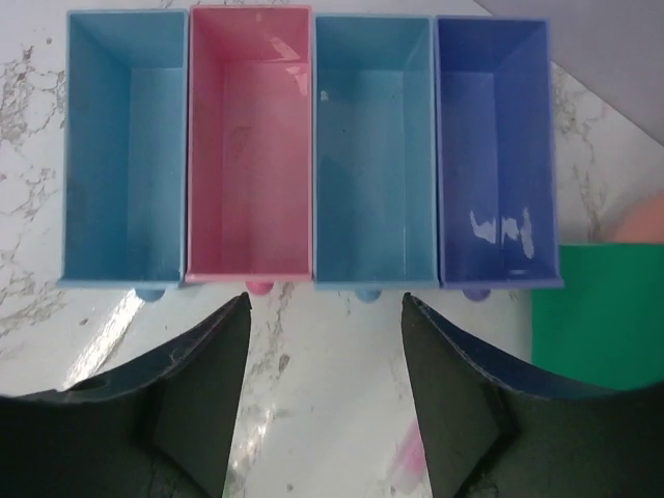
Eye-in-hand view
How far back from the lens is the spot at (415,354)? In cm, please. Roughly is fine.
It's roughly 12 cm from the lens.
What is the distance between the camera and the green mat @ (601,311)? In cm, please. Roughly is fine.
About 28 cm from the camera.
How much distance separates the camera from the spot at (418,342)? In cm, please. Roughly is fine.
Roughly 12 cm.
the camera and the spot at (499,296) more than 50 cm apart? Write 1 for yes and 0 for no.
0
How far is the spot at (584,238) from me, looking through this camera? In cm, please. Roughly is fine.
Around 32 cm.
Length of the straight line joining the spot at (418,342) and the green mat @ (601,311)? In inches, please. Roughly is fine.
About 9 in apart.
